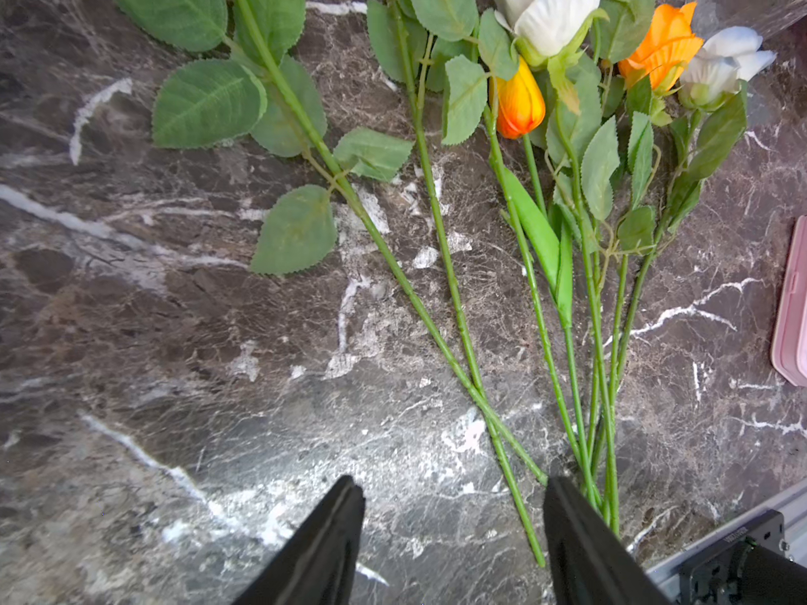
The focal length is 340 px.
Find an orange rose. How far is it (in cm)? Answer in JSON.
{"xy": [672, 45], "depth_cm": 25.0}
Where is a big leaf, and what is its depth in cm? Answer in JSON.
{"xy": [211, 102], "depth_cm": 15.9}
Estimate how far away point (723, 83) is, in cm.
29.3
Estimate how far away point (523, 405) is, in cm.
24.8
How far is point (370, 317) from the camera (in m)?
0.198
